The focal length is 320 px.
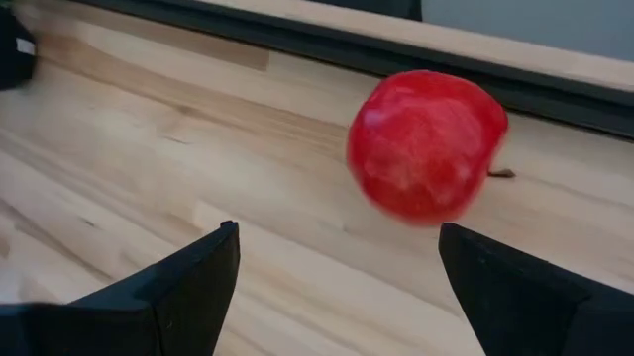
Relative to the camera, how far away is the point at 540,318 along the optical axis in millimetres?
66

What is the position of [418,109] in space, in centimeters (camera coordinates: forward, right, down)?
(14.2, 4.6, -3.2)

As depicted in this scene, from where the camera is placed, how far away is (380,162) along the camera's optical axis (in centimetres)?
15.0

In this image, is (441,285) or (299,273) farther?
(299,273)

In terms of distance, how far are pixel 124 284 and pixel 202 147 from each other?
22.0 cm

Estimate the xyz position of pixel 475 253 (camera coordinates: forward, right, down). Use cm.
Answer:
(8.7, 4.4, 2.0)

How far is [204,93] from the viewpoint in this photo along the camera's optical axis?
0.887 ft

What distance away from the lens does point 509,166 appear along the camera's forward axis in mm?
196

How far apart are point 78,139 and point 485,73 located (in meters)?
0.366

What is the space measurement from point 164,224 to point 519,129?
0.283 meters

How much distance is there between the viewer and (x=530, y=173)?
19.2 centimetres

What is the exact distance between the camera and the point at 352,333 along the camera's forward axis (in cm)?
23.0

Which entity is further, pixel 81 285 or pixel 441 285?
pixel 81 285

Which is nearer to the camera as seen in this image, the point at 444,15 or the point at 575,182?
the point at 575,182

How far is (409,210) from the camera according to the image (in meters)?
0.151

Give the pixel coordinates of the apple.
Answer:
(426,143)

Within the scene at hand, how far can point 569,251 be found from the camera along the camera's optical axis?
18.6 centimetres
